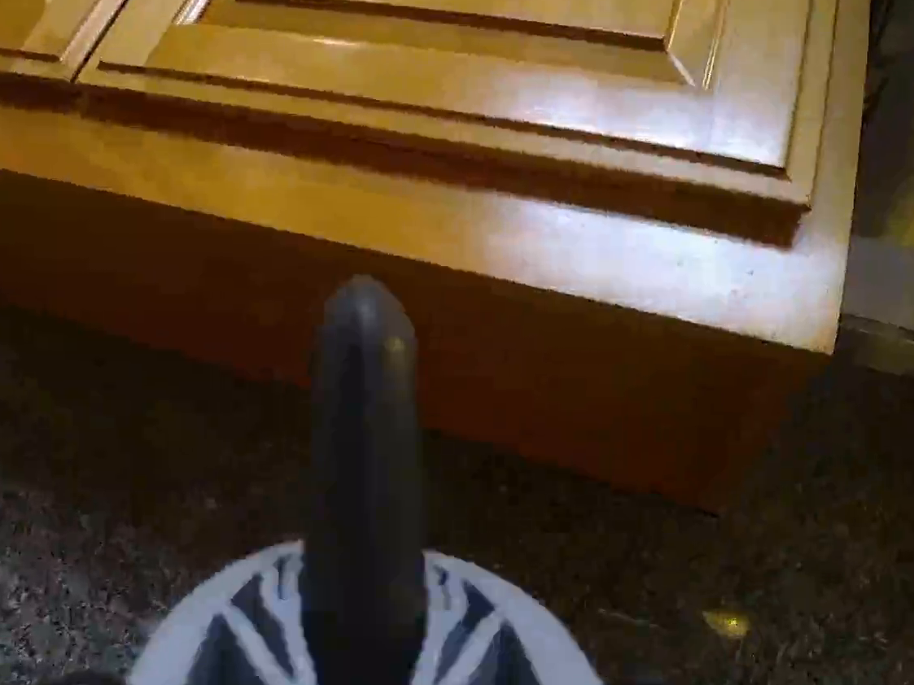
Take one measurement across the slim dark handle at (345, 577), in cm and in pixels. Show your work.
Physical size ≈ 1.6 cm
Endpoints: (302, 578), (423, 576)
Size in the image = sqrt((423 - 302)^2 + (578 - 576)^2) = 121 px
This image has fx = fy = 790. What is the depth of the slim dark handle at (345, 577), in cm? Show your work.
Depth = focal length * physical size / size in the image = 790 * 1.6 / 121 = 10.4 cm
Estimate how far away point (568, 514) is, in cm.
58.9
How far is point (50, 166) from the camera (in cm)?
47.2
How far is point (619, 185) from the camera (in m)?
0.373
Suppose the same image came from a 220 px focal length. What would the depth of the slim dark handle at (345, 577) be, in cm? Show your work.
Depth = focal length * physical size / size in the image = 220 * 1.6 / 121 = 2.9 cm
